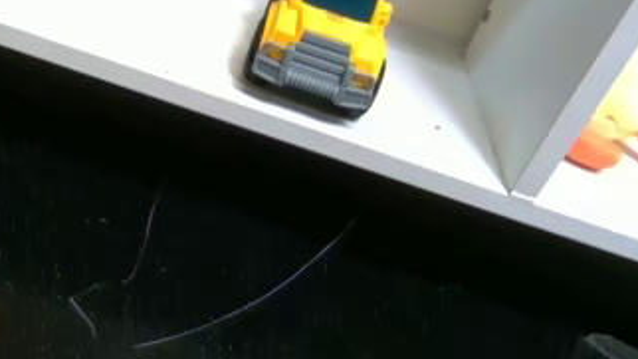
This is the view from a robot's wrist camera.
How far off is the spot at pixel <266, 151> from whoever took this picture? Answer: About 0.449 m from the camera.
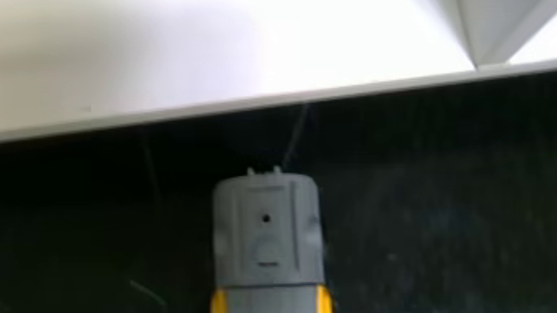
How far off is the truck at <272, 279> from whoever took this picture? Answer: About 0.226 m from the camera.
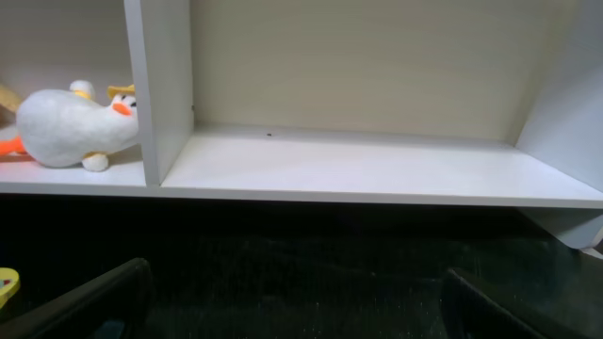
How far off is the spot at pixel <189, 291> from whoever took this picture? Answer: About 0.307 m from the camera.
